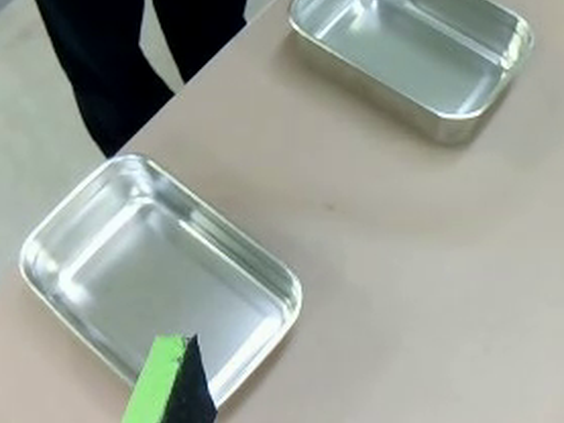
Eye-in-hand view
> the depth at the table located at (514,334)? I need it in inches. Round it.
20
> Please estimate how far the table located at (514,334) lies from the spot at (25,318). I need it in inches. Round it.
14
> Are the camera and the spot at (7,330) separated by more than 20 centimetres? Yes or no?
yes
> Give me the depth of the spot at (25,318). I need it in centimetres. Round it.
54
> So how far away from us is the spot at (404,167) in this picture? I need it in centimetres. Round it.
58
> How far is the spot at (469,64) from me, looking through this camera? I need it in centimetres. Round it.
61
